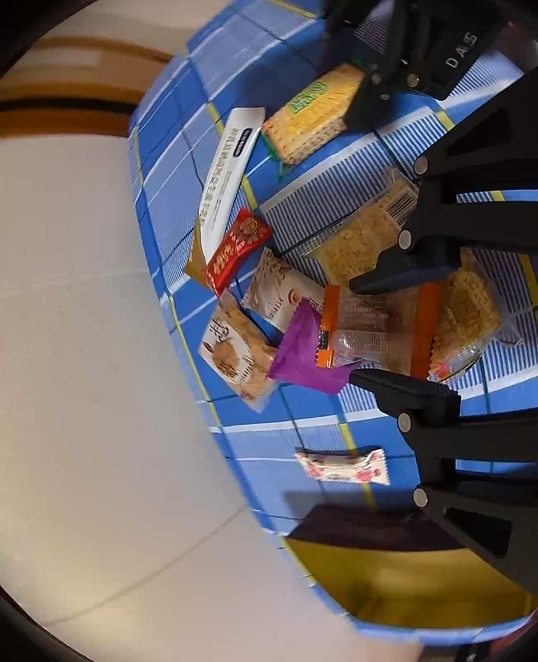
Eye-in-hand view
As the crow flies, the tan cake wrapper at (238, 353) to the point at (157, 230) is 203 mm.
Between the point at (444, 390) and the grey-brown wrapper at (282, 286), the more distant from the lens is the grey-brown wrapper at (282, 286).
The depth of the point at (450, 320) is 102 mm.
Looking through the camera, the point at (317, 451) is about 205 mm away.
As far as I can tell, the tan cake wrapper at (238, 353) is 201 mm from the camera.
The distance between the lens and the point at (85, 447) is 198 mm.
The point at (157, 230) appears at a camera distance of 270 mm.
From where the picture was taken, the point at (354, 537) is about 154 mm away.
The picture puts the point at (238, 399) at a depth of 247 mm.
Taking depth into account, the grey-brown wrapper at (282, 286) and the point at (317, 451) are 143 mm apart.
